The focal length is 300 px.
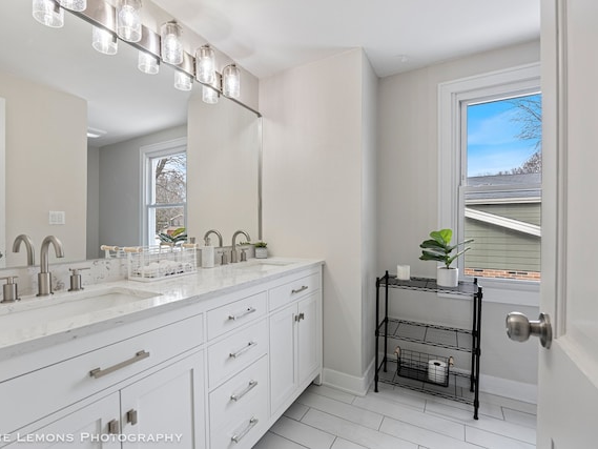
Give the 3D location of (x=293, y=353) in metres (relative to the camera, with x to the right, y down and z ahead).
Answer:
(-0.04, 0.81, 1.89)

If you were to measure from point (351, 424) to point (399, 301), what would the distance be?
1074 mm

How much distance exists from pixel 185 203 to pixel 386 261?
1.70 meters

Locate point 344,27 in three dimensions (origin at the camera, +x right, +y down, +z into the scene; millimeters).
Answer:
(286, -1263, 1947)

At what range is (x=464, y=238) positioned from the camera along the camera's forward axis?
2425 millimetres

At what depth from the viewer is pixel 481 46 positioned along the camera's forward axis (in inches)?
87.0

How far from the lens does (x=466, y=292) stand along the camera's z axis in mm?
2043

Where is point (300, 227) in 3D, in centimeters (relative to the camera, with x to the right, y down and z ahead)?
(0, 3, 239)

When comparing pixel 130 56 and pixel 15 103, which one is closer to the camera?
pixel 15 103

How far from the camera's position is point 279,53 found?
2.21 metres

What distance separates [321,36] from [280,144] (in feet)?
2.65

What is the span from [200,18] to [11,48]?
3.35 ft

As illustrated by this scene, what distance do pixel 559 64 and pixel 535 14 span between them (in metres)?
1.82

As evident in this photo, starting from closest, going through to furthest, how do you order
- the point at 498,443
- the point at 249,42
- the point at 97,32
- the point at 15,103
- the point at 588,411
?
the point at 588,411, the point at 15,103, the point at 97,32, the point at 498,443, the point at 249,42

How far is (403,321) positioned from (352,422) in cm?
87

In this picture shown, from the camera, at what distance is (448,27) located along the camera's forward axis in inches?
77.8

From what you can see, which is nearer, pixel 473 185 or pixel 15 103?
pixel 15 103

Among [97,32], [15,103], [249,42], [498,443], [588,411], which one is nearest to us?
[588,411]

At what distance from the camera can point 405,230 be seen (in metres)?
2.55

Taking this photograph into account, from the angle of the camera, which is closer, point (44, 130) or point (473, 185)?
point (44, 130)

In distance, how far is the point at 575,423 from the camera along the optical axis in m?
0.49

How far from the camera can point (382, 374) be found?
2434 mm

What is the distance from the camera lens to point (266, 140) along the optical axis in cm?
252
